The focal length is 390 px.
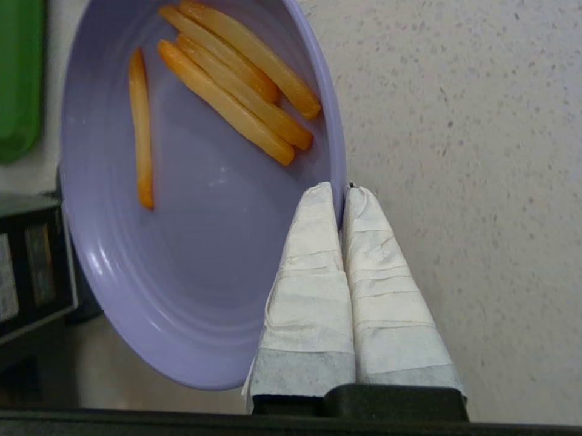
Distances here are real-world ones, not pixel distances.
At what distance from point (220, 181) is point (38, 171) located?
288 mm

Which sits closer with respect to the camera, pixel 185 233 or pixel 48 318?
pixel 185 233

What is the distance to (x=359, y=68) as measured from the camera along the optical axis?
0.863 feet

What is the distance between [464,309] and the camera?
0.268 m

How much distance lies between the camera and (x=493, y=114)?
0.237 m

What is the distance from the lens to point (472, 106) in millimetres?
241

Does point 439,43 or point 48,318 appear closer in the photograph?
point 439,43

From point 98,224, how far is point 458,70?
238 mm

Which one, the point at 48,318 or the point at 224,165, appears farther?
the point at 48,318

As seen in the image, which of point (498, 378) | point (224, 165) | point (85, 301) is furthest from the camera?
point (85, 301)

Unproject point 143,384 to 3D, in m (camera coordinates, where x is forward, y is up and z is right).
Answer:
(0.405, -0.173, -0.152)

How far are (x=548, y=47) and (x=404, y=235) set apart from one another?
141 mm

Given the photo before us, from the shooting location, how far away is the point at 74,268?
36.3 centimetres

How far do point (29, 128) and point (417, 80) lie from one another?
350 mm

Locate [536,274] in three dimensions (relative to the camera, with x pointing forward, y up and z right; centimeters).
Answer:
(24.5, -3.6, 15.7)

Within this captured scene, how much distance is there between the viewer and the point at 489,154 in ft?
0.796

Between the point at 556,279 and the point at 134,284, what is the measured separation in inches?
10.13

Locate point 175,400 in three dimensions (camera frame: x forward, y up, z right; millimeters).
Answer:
(391, -183, -115)

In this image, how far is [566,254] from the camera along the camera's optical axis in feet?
0.771

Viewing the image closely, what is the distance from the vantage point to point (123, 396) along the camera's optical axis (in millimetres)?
423

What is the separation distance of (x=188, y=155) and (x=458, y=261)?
0.188 m

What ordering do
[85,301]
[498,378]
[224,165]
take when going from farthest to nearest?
[85,301] > [498,378] > [224,165]

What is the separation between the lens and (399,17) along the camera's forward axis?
0.816 feet
